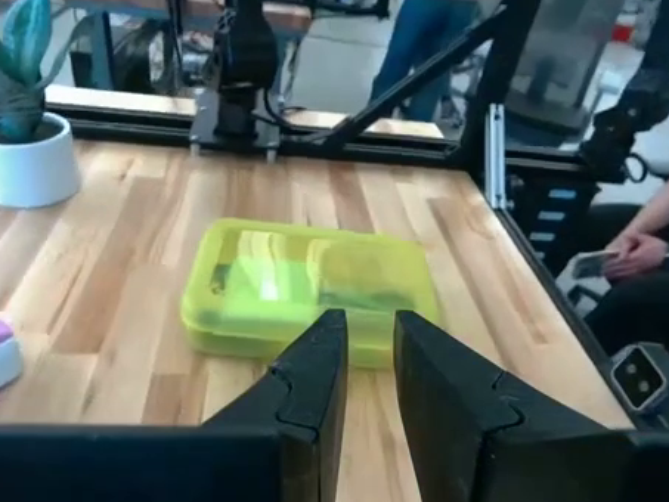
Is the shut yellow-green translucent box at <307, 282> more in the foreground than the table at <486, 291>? yes
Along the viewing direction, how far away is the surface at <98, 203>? 55 centimetres
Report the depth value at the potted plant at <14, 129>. 49 centimetres
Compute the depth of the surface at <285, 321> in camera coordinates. 38 centimetres
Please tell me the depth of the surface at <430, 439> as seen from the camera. 8 centimetres
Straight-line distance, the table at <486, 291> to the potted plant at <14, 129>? 52 centimetres
